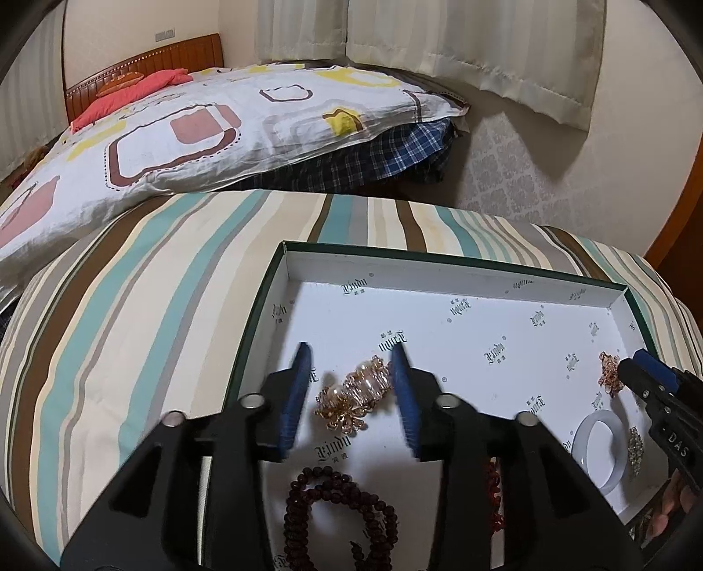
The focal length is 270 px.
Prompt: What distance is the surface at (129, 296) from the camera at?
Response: 16.9cm

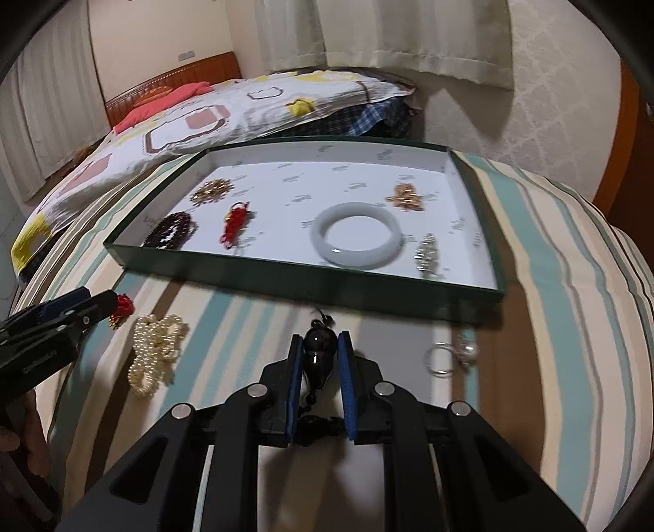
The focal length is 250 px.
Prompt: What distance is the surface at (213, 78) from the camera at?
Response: 171.3cm

